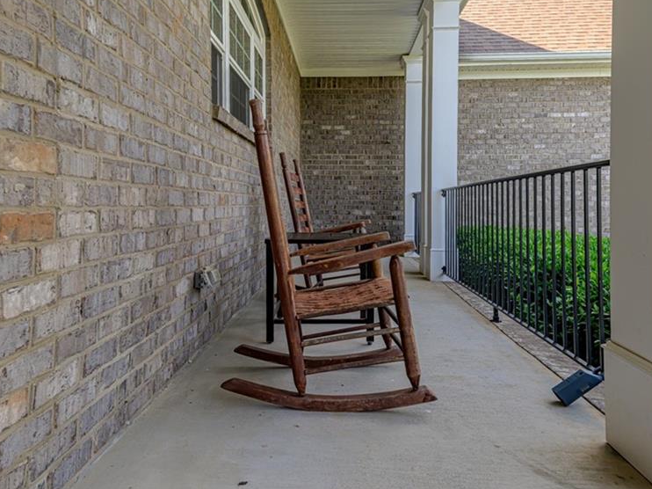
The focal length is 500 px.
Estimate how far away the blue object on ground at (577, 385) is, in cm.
181.4
